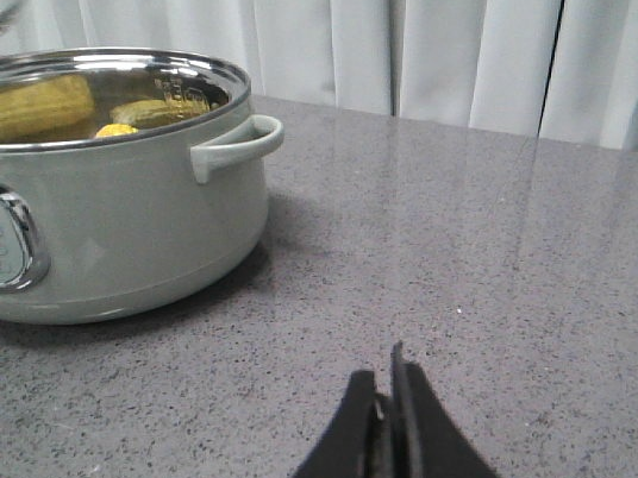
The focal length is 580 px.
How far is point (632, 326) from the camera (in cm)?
42.1
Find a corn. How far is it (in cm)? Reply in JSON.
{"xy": [56, 102], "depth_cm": 49.9}
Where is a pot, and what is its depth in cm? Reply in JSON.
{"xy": [120, 225], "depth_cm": 35.3}
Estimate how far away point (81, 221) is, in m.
0.343
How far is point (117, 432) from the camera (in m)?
0.324
